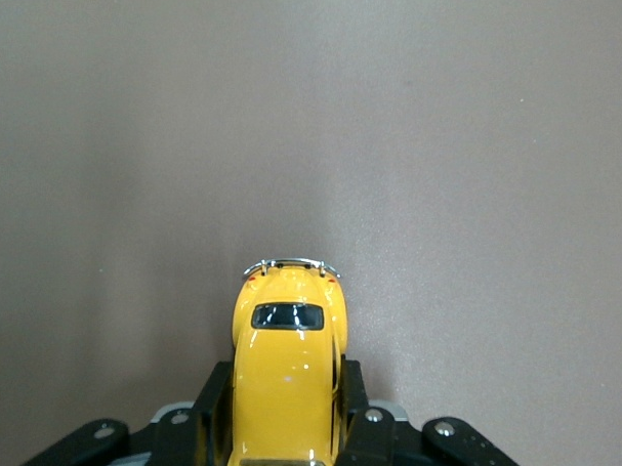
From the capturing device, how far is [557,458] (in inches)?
6.31

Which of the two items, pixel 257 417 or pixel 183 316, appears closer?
pixel 257 417

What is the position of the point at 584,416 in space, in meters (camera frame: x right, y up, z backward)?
(0.115, -0.077, -0.165)

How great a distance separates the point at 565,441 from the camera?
0.533ft

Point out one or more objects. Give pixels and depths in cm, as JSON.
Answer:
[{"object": "yellow beetle car", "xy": [286, 367], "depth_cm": 13.0}]

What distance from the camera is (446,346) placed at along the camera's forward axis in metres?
0.169

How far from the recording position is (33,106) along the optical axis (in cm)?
18.2

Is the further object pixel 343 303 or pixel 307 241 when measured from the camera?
pixel 307 241

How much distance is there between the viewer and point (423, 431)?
0.107 meters

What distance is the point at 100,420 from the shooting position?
11.1 centimetres

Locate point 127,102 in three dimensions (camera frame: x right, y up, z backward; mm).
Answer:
(-85, 60, -182)

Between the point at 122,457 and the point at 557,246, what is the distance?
0.184m

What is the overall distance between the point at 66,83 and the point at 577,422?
0.271 metres

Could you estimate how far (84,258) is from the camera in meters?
0.173

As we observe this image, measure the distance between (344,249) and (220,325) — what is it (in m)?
0.062

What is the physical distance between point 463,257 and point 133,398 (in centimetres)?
15.2

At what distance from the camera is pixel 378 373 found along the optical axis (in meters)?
0.167

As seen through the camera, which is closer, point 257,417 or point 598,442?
point 257,417
